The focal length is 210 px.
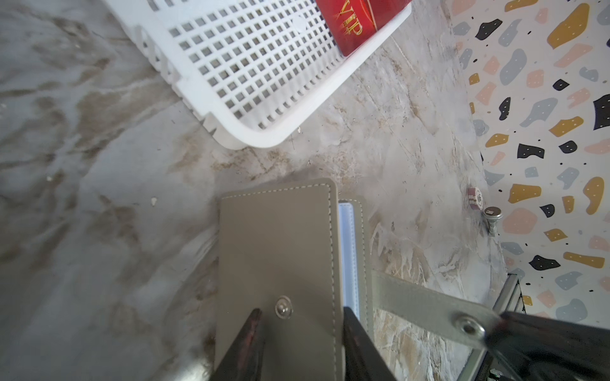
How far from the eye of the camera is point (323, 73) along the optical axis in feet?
0.620

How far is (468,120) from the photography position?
0.434 metres

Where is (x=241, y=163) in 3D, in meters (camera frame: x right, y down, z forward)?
(-0.037, -0.020, 0.133)

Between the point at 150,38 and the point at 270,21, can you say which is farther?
the point at 270,21

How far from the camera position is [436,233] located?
0.927 ft

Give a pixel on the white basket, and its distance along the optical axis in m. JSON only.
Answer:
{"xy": [251, 83], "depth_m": 0.141}

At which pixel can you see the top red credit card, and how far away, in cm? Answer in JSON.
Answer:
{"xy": [356, 26], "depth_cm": 19.4}

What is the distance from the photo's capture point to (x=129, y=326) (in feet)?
0.306

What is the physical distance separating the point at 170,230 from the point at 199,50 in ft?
0.317

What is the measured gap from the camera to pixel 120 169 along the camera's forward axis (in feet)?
0.321

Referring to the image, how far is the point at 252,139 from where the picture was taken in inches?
3.74

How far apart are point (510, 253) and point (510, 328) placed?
58.8 cm

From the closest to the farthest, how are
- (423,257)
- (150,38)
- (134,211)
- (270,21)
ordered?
(150,38) → (134,211) → (270,21) → (423,257)

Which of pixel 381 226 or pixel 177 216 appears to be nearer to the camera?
pixel 177 216

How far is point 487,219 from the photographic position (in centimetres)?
39.5

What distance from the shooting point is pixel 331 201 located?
0.085 metres

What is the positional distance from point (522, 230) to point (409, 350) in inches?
18.70

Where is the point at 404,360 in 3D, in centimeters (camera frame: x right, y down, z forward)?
(10.0, 14.7, 20.7)

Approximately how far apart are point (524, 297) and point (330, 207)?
68.2 centimetres
